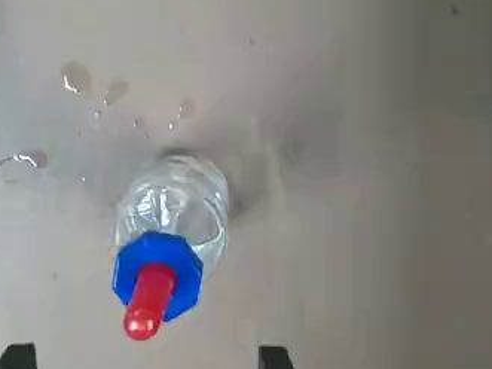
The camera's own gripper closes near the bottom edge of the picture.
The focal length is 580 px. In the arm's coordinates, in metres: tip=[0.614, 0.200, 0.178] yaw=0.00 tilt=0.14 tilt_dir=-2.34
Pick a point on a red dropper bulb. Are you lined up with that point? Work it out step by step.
Red dropper bulb: pixel (149, 304)
Where the gripper would land: (177, 267)
Error right in the picture ≈ -0.008 m
Error up in the picture ≈ -0.005 m
Picture right, in the arm's axes = (cos(yaw), sin(yaw)) = (cos(0.00), sin(0.00)) = (1.000, 0.000)
Picture up, in the arm's axes = (-sin(yaw), cos(yaw)) = (0.000, 1.000)
Move = error right × picture right + error up × picture up = -0.008 × (1.000, 0.000) + (-0.005) × (0.000, 1.000) = (-0.008, -0.005) m
Target = tip + move = (0.614, 0.200) + (-0.008, -0.005) = (0.606, 0.195) m
Length of the move = √((-0.008)² + (-0.005)²) = 0.009 m
Lined up (within 0.02 m)? 0.009 < 0.02, so yes
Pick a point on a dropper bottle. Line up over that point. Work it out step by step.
Dropper bottle: pixel (173, 210)
Where the gripper would land: (177, 267)
Error right in the picture ≈ -0.006 m
Error up in the picture ≈ 0.011 m
Picture right, in the arm's axes = (cos(yaw), sin(yaw)) = (cos(0.00), sin(0.00)) = (1.000, 0.000)
Picture up, in the arm's axes = (-sin(yaw), cos(yaw)) = (0.000, 1.000)
Move = error right × picture right + error up × picture up = -0.006 × (1.000, 0.000) + 0.011 × (0.000, 1.000) = (-0.006, 0.011) m
Target = tip + move = (0.614, 0.200) + (-0.006, 0.011) = (0.608, 0.211) m
Length of the move = √((-0.006)² + 0.011²) = 0.013 m
Already lined up (within 0.02 m)? 0.013 < 0.02, so yes
